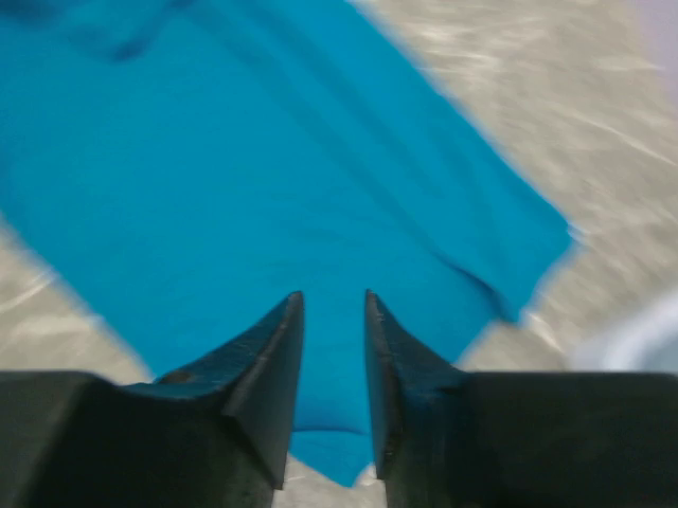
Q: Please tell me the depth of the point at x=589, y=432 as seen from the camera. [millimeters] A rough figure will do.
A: About 31 mm
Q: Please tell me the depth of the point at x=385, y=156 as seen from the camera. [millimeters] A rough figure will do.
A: About 351 mm
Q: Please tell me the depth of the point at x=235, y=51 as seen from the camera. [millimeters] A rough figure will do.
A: About 330 mm
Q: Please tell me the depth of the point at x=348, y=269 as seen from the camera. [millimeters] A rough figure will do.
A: About 348 mm
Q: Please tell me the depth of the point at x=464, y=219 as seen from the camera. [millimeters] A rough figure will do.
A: About 362 mm
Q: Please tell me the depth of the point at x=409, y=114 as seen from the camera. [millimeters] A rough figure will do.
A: About 356 mm
